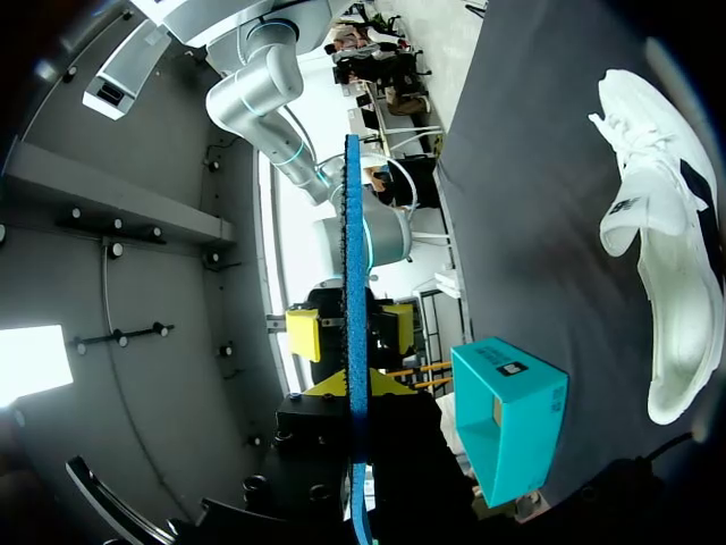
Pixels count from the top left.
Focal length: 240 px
How much farther away does point <275, 274> sit than point <195, 392>? Use a full sentence.
Answer: Measured from the camera, point <275, 274> sits behind point <195, 392> by 0.98 meters.
What's the depth to point <436, 351>? Use a full sentence.
Answer: In this image, the depth of point <436, 351> is roughly 2.96 meters.
Find which of point <179, 305> and point <457, 416> lies farther from the camera. Use a full sentence.
Answer: Checking point <179, 305> against point <457, 416>, the farther from the camera turns out to be point <179, 305>.
